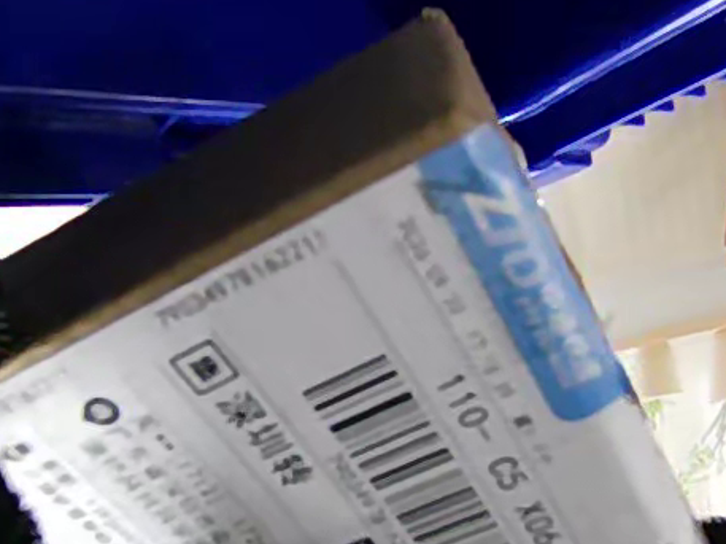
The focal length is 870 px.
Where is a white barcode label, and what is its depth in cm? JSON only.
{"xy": [363, 401], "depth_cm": 9.6}
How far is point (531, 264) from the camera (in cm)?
9.0
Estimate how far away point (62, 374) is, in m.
0.093
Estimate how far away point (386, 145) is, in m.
0.085
